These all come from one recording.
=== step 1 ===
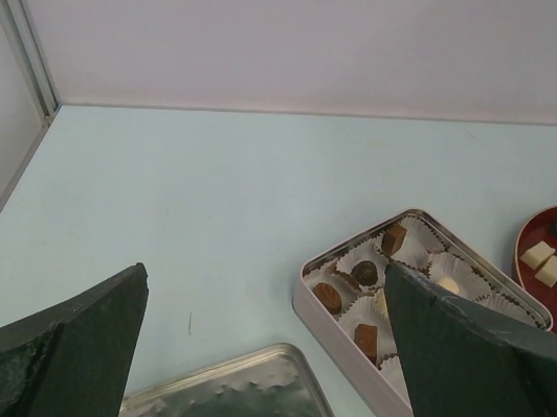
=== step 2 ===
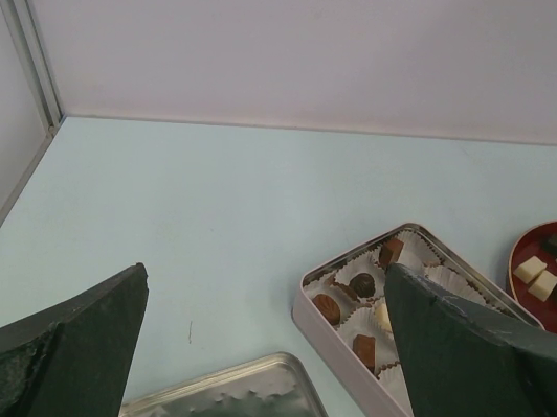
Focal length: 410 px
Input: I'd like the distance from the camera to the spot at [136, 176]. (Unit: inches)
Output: 22.6
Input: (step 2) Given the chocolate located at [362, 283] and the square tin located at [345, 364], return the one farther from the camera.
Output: chocolate
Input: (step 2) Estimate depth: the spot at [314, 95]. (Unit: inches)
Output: 26.8
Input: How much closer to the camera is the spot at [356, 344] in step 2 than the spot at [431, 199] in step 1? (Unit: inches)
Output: 6.7
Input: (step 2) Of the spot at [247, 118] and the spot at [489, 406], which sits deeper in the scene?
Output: spot at [247, 118]
